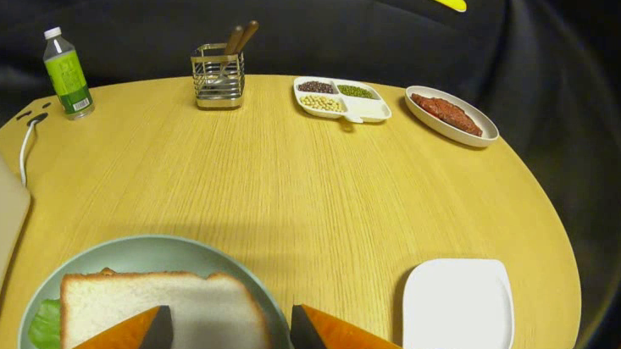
Q1. Find the distance between point x=153, y=324 and the camera. In cm, please.
A1. Around 10 cm

Q2. Depth of point x=43, y=159 minus depth of point x=393, y=325? In cm, please.
A2. Around 9 cm

Q3. I'd like to know the distance between point x=113, y=162 and point x=393, y=325. In cm, please.
A3. Around 38 cm

Q4. Between point x=294, y=266 and point x=153, y=324, what's the distance? In cm, please.
A4. Around 13 cm

Q5. Find the distance between point x=374, y=111 and the camera. In cm, please.
A5. Around 45 cm

Q6. is point x=113, y=162 closer than 10 cm to the camera
Return a boolean.
A6. False

Q7. If I'm looking through this camera, how far away is point x=80, y=117? In cm, please.
A7. Around 38 cm

Q8. Could you work out the distance between point x=80, y=117 and point x=374, y=111? In cm, please.
A8. Around 53 cm

